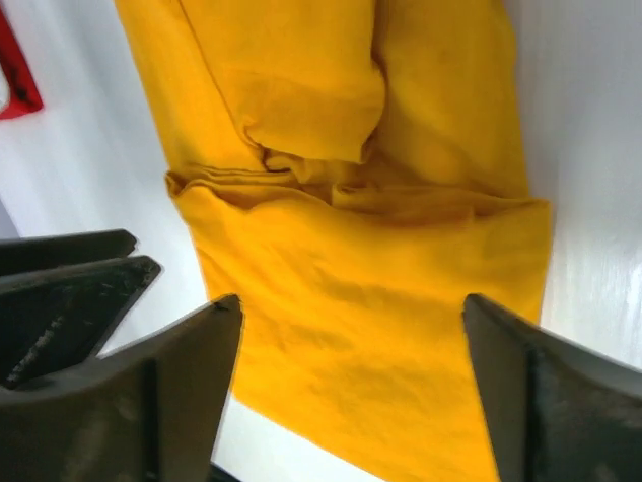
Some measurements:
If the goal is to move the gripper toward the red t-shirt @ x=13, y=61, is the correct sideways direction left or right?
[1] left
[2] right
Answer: 1
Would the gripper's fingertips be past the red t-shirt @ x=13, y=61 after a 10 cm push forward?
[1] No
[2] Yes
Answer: 1
